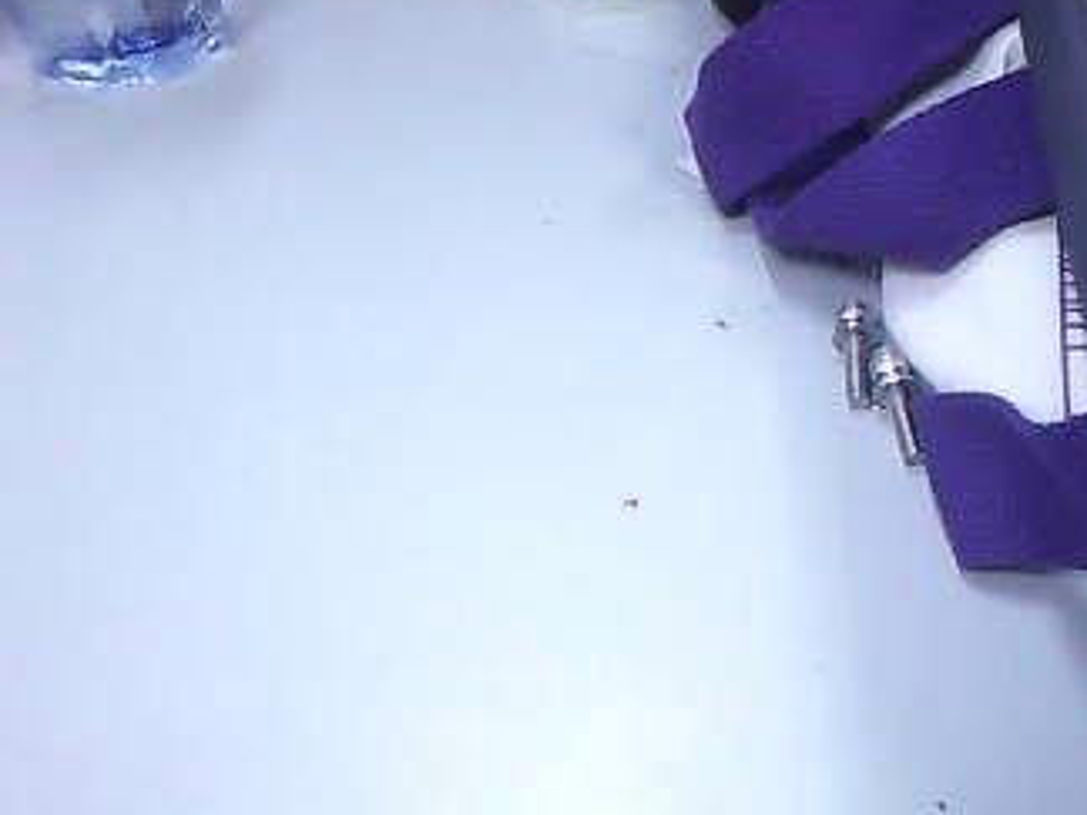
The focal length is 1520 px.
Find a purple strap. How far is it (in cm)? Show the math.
Position in the image: (947, 176)
Opposite edges: (882, 131), (948, 263)
Size in pixels = sqrt((948 - 882)^2 + (263 - 131)^2) = 148 px
True size: about 3.1 cm
Depth = focal length * true size / size in pixels = 1520 * 3.1 / 148 = 31.8 cm
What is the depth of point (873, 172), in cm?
31.1
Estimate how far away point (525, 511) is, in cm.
29.3
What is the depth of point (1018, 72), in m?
0.306
